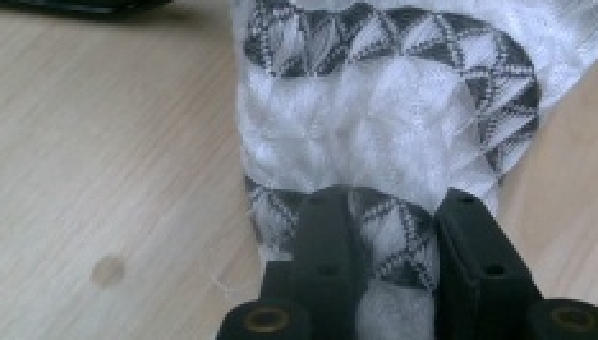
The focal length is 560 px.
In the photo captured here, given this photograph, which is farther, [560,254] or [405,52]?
[560,254]

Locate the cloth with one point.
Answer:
(392, 57)

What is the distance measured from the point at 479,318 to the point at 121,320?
0.243ft

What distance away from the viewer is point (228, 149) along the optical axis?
131 mm

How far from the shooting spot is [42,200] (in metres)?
0.12

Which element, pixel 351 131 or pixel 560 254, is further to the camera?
pixel 560 254

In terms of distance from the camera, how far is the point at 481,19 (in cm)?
9.4

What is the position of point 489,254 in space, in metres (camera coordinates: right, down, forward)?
(0.027, 0.012, 0.076)

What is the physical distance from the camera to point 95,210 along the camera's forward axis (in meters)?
0.12

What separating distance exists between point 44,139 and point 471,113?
89mm

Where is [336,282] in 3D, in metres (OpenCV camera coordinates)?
(0.005, 0.015, 0.072)

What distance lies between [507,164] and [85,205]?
86 millimetres

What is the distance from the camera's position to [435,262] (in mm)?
86

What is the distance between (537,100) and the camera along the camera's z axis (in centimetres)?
9.6

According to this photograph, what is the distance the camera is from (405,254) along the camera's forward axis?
0.280 ft

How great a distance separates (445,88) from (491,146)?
0.01m

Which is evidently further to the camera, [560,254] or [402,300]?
[560,254]

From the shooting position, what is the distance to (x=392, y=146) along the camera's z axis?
8.8 centimetres
